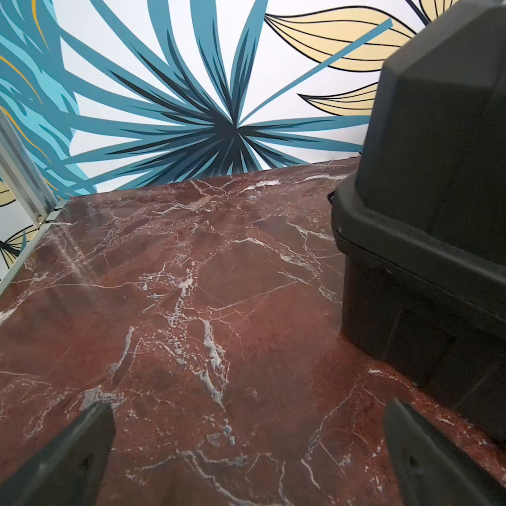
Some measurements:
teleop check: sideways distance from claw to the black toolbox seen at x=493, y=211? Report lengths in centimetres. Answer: 8 cm to the right
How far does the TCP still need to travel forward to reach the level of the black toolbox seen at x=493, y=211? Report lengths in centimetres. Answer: 3 cm
